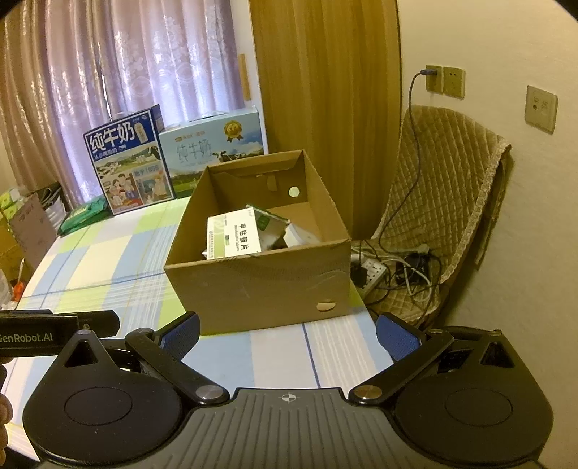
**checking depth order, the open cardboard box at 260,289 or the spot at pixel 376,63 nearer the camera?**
the open cardboard box at 260,289

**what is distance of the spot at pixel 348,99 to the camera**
788 millimeters

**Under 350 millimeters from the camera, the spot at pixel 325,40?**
nope

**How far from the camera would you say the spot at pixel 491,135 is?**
457 millimeters

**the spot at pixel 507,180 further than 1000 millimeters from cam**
nope

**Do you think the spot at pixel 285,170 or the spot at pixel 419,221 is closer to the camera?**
the spot at pixel 285,170

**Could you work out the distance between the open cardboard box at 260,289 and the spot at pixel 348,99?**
761 millimeters

